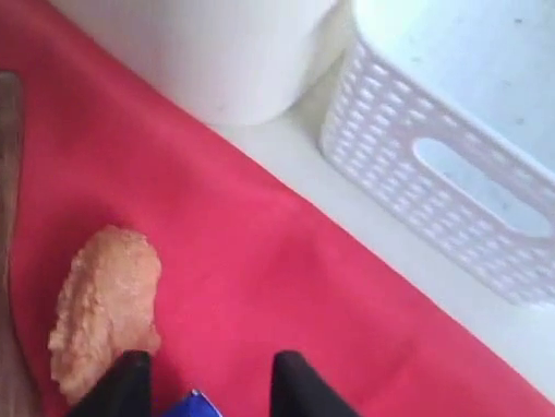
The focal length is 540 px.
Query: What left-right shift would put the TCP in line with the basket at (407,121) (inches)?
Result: Right by 2.8 in
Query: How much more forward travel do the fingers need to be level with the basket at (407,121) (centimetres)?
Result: 9.2 cm
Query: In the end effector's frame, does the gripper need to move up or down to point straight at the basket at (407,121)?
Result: Up
